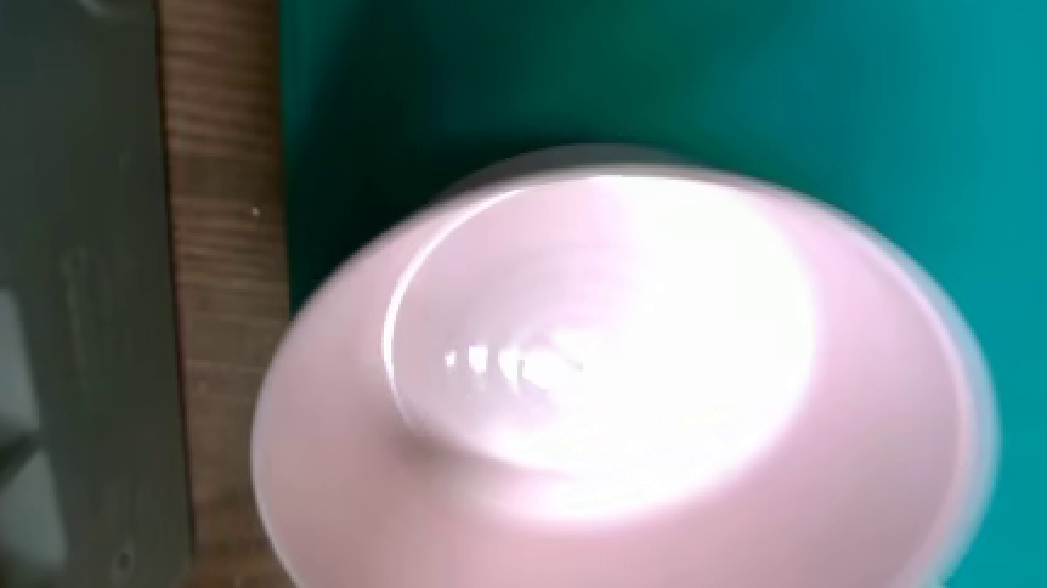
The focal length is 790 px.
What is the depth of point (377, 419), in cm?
15.2
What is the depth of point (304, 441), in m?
0.136
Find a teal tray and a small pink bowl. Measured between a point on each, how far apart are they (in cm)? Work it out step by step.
Teal tray: pixel (948, 78), depth ~ 13.6 cm
Small pink bowl: pixel (625, 409), depth ~ 15.9 cm
Gap across the image ~ 7.7 cm
Depth gap = 15.9 - 13.6 = 2.3 cm
Distance = sqrt(gap across the image**2 + depth gap**2) = sqrt(7.7**2 + 2.3**2) = 8.0 cm
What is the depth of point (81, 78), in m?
0.126
